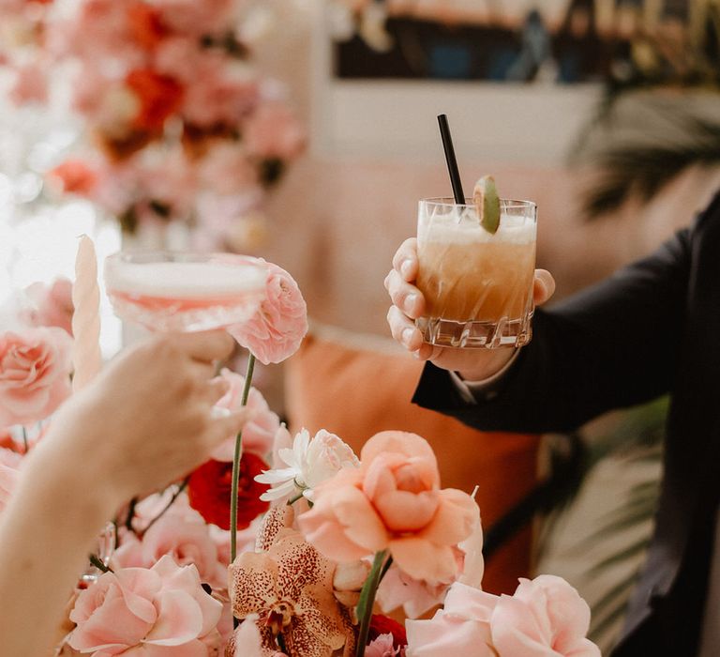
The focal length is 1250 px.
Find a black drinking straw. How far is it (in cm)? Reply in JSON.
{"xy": [451, 159], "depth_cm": 90.6}
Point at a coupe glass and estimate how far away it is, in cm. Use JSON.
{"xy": [184, 288], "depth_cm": 62.4}
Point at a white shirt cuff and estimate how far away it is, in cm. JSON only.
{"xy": [482, 384], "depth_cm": 109.3}
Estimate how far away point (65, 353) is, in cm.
77.9
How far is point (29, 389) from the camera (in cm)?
76.1
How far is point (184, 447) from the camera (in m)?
0.61
